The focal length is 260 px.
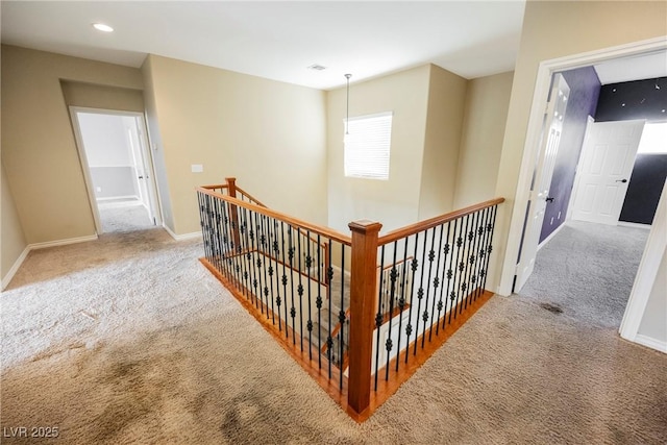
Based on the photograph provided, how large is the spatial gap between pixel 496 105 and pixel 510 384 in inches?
164

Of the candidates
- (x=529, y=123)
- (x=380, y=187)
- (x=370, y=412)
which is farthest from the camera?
(x=380, y=187)

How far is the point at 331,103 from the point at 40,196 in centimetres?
484

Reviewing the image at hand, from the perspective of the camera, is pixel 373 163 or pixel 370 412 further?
pixel 373 163

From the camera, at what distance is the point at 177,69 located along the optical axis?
371cm

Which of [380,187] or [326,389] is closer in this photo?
[326,389]

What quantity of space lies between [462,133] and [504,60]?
4.08 feet

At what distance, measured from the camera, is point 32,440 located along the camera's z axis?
1286 mm

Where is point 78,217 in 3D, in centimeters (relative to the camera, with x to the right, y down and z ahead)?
(-386, -8, 400)

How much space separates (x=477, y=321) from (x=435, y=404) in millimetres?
963

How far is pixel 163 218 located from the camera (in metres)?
4.79

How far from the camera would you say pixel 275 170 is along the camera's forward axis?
16.5 ft

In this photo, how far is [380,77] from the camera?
4.42 metres

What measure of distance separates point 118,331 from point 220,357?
93 centimetres

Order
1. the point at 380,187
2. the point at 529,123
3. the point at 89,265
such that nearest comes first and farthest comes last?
the point at 529,123, the point at 89,265, the point at 380,187

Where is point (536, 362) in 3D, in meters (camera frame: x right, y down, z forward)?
(1.35, 0.93, 1.76)

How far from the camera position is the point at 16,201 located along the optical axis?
3496mm

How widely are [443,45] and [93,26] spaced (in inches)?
150

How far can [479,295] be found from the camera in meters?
2.56

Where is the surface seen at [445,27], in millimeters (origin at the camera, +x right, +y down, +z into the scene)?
(1156, -2011, 2727)

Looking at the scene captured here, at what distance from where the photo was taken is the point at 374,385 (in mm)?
1540

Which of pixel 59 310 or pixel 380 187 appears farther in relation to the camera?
pixel 380 187

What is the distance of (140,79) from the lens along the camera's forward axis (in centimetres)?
408
